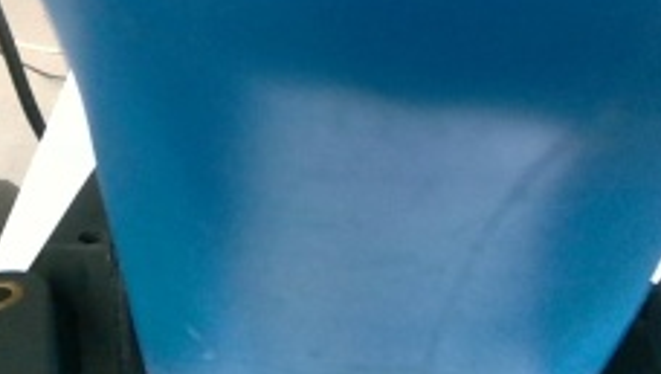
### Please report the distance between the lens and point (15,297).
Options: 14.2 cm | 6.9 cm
6.9 cm

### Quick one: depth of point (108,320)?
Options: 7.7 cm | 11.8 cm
7.7 cm

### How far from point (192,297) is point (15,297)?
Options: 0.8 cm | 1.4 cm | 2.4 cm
2.4 cm

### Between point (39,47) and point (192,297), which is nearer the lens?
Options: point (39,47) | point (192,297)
point (192,297)

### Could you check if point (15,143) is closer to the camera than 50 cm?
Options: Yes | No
No

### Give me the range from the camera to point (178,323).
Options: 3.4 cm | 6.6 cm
6.6 cm

